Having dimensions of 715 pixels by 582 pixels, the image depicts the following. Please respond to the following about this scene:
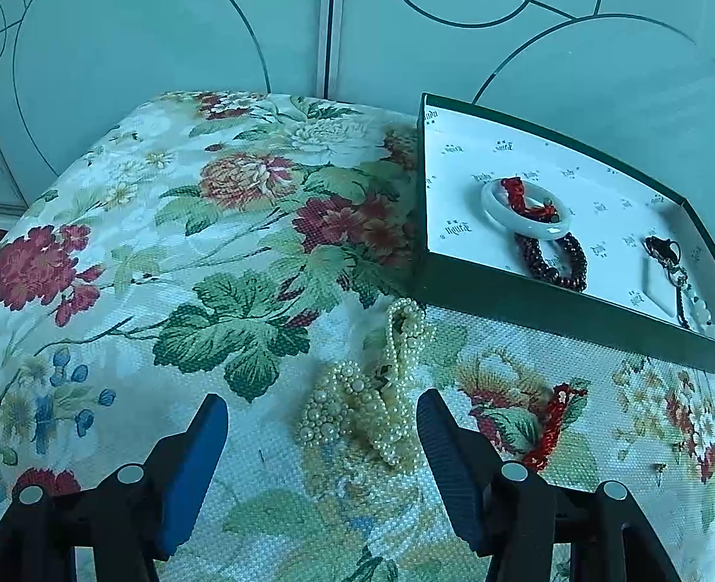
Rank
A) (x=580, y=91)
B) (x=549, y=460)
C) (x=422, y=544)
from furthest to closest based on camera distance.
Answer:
(x=580, y=91), (x=549, y=460), (x=422, y=544)

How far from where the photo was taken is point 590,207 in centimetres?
28.0

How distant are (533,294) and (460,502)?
0.117 m

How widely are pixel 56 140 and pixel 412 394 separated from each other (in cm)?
68.7

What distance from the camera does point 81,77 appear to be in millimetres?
355

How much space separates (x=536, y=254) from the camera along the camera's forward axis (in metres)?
0.209

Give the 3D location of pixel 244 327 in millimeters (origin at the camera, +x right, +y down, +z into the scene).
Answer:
(-53, 17, 166)

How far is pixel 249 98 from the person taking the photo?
32.4 cm

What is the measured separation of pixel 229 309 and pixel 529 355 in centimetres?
15.4

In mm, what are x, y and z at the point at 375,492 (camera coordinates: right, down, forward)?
(8, 77, 128)

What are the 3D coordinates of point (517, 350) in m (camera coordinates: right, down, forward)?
(0.083, 0.030, 0.177)

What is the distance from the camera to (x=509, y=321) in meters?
0.185

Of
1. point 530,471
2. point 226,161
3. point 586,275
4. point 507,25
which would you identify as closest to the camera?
point 530,471

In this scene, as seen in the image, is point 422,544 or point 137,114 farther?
point 137,114

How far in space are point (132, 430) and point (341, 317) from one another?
110 mm

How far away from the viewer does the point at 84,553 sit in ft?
0.292

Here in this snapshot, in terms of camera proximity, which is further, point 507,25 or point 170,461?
point 507,25

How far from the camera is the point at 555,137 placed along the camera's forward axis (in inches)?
11.48

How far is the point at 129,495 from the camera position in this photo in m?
0.060

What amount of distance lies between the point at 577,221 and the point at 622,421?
16.7 centimetres

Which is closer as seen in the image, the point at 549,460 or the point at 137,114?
the point at 549,460

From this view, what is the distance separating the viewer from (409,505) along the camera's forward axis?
12.6 centimetres

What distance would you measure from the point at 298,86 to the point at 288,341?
329mm
